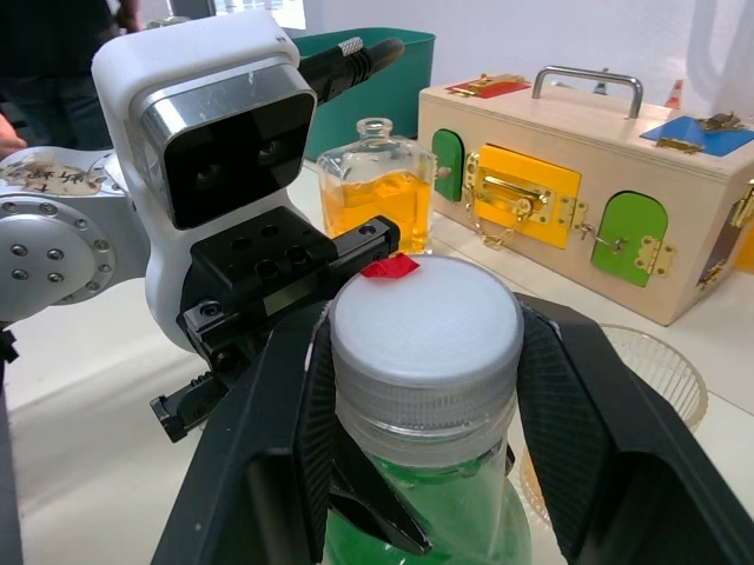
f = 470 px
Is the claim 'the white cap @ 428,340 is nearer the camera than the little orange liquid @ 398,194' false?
No.
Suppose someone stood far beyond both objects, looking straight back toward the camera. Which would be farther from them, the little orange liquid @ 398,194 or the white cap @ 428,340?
The white cap.
